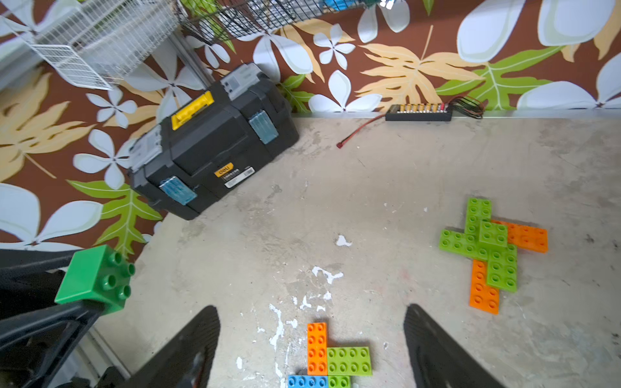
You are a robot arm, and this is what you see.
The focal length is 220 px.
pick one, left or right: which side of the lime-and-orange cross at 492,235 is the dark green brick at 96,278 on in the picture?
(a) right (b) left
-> b
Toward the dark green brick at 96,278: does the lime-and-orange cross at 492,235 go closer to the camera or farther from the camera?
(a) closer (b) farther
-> a
